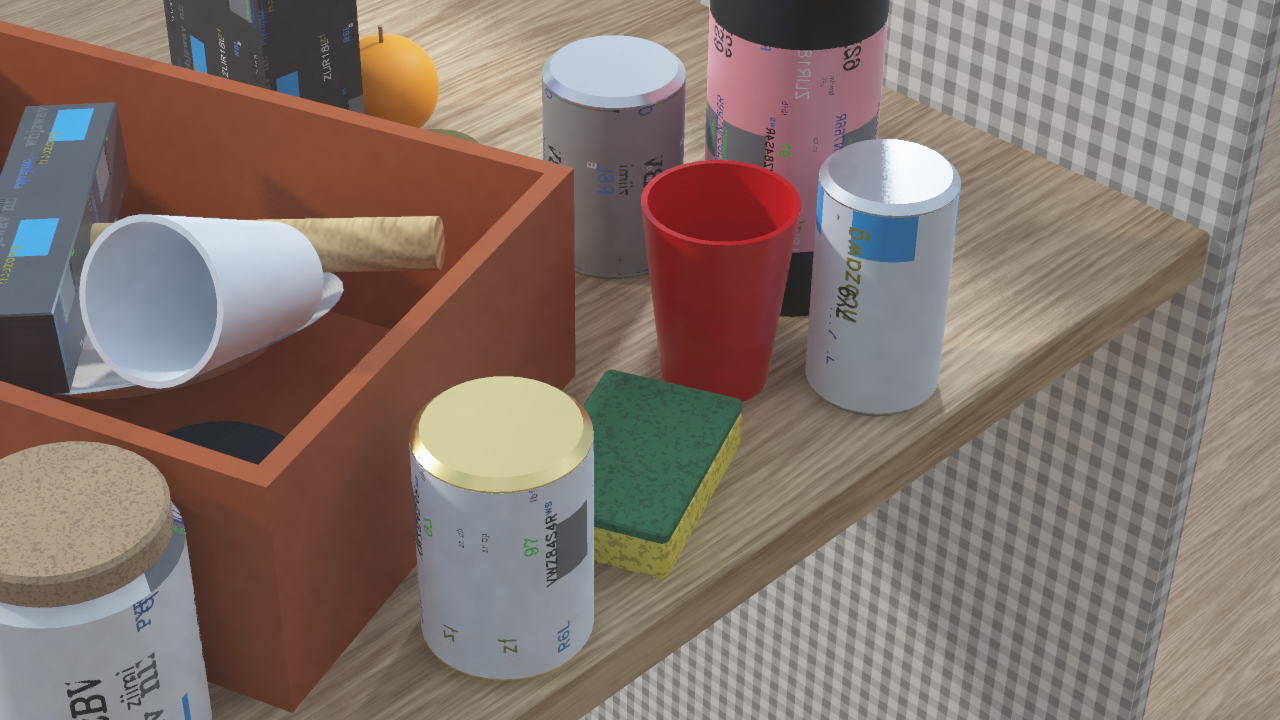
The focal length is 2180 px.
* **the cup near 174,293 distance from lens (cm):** 95
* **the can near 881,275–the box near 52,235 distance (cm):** 38
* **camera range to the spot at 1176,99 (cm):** 118
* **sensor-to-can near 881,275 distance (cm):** 101
